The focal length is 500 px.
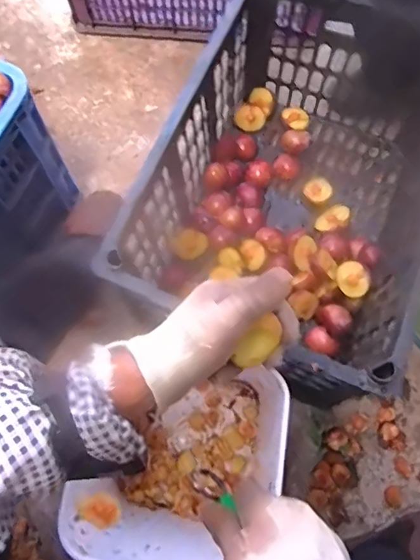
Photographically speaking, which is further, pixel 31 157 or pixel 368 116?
pixel 368 116

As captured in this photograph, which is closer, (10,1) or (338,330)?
(338,330)

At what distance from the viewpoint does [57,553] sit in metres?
0.736

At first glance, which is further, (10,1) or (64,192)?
(10,1)

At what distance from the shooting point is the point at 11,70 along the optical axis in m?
0.595

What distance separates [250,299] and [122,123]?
2.289 feet

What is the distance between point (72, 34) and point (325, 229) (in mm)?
676

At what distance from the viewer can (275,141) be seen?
893 millimetres

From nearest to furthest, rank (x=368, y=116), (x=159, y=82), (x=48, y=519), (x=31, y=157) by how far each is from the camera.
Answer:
(x=31, y=157), (x=48, y=519), (x=368, y=116), (x=159, y=82)

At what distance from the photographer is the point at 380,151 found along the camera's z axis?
87.3 cm

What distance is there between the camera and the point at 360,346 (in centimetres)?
74.1

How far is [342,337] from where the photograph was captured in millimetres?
753

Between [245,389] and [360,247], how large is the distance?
0.920ft

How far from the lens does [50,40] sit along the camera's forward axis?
3.283 feet

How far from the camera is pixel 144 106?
0.952 meters

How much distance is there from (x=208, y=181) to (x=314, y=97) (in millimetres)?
254

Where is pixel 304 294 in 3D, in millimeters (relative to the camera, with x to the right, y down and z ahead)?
(143, 20, 755)

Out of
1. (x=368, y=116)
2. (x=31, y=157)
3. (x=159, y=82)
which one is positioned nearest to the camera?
(x=31, y=157)

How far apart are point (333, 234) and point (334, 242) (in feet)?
0.058

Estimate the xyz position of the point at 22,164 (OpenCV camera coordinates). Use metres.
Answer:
(-0.259, -0.160, 0.668)

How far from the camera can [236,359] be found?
0.388 m

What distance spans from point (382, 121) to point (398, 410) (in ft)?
1.568

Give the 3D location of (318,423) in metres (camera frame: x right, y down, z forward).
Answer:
(0.163, 0.212, 0.768)
